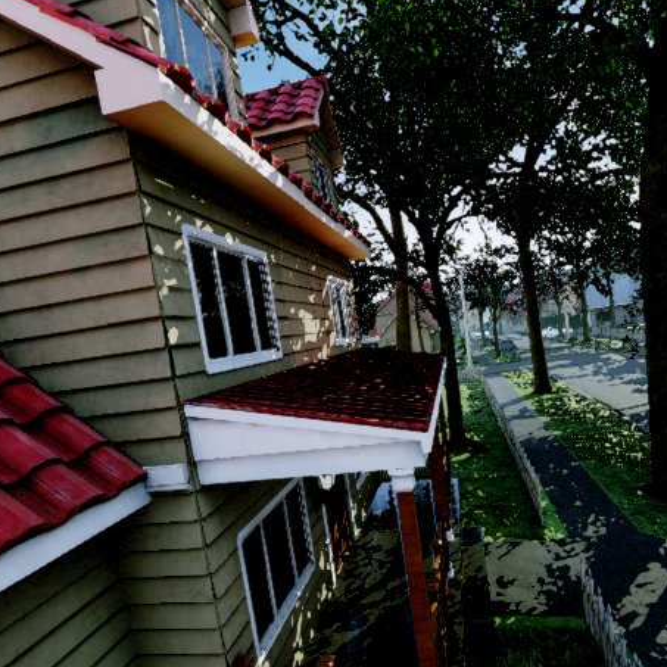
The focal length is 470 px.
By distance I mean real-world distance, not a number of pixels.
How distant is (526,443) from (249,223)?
12.6m

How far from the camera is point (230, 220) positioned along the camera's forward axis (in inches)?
219

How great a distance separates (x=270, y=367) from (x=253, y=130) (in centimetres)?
543

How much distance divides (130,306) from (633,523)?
31.3ft

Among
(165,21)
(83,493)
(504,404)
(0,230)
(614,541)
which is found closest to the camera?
(83,493)

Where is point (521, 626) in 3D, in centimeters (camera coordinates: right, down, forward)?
(261, 407, 595)

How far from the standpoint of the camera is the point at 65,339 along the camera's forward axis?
168 inches

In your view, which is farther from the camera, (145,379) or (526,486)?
(526,486)

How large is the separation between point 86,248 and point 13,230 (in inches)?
27.6

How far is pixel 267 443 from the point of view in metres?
3.87

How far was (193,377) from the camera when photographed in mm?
4292

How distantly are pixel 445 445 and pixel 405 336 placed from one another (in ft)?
66.8

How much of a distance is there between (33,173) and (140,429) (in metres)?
2.29

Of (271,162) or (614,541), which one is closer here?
(271,162)

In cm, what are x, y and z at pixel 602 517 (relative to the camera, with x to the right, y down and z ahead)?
(549, 375, 885)

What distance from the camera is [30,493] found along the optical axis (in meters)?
3.23

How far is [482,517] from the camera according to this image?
9627mm

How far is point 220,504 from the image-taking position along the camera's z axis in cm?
431

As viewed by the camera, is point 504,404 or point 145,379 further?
point 504,404

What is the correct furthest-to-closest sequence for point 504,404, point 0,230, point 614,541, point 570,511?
point 504,404, point 570,511, point 614,541, point 0,230

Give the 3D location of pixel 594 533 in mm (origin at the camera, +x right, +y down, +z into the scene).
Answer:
(4965, 3820, 8261)

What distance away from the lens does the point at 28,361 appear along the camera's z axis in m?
4.35

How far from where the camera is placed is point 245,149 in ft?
16.4
